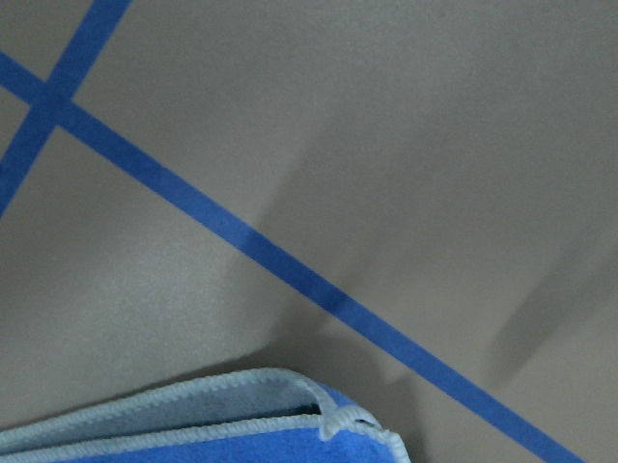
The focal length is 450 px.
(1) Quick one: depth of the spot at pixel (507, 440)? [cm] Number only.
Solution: 19.2
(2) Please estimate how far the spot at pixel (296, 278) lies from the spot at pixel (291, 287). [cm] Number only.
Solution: 0.5
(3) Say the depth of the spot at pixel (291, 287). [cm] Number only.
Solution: 17.4
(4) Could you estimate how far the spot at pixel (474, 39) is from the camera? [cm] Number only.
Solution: 15.3
